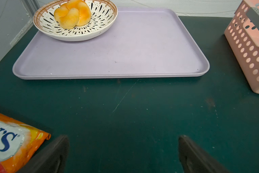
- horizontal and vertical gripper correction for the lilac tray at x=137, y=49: right: 0.034 meters and up: 0.023 meters
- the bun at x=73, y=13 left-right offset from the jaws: left: 0.121 meters
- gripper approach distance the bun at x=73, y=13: 0.255 meters
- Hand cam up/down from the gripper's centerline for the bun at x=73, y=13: up
